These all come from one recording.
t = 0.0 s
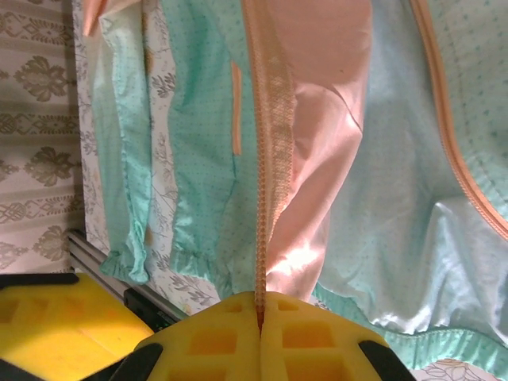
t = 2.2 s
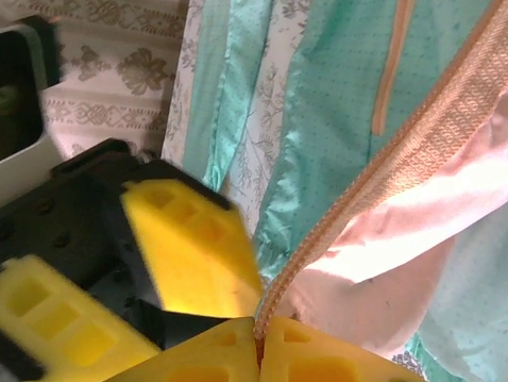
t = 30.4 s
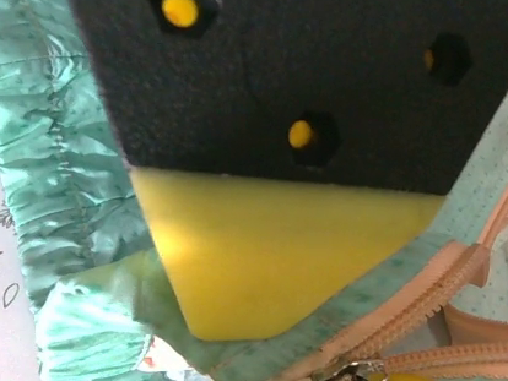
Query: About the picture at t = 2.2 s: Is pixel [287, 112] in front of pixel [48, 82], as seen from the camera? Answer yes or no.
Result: No.
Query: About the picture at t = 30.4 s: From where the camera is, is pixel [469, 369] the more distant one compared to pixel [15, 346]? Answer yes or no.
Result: No.
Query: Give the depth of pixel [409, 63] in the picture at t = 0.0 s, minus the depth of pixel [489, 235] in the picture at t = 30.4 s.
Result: -2.6 in.
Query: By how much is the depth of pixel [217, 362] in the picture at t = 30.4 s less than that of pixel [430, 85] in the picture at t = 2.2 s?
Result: 4.8 in.
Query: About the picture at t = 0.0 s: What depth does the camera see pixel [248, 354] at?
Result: 2.4 in.
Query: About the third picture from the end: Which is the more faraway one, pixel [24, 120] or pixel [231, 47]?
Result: Pixel [24, 120].
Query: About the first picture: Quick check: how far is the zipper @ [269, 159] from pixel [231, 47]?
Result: 6.7 in.
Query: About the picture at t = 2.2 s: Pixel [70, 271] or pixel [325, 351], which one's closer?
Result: Pixel [325, 351].
